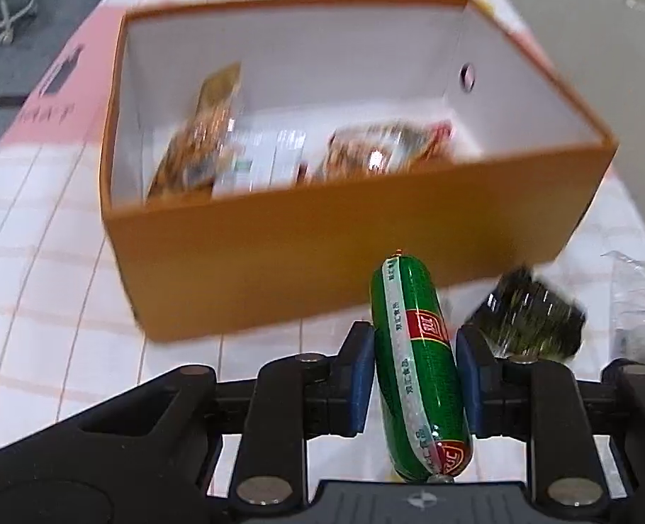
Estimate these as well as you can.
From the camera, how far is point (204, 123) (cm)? about 36.2 cm
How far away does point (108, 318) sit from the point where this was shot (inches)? about 12.5 in
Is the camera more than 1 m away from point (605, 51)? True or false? false
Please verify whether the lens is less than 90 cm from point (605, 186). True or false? true
